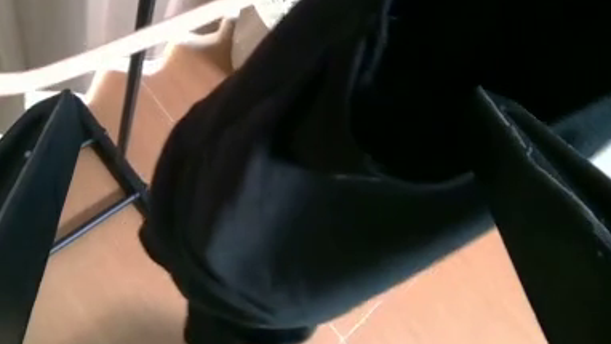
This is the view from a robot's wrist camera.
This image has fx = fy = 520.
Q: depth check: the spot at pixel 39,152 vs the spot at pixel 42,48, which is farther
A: the spot at pixel 42,48
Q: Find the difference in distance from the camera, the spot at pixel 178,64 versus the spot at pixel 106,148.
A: roughly 7.9 inches
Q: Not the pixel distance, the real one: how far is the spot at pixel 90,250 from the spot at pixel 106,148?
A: roughly 8.8 inches
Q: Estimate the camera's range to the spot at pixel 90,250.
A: roughly 40.2 inches
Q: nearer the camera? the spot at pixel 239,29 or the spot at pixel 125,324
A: the spot at pixel 125,324
